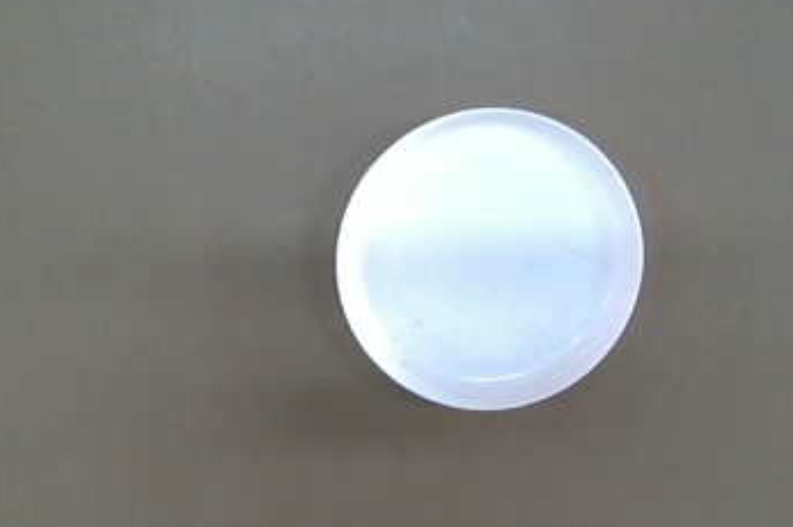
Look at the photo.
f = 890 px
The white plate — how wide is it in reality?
0.184 meters
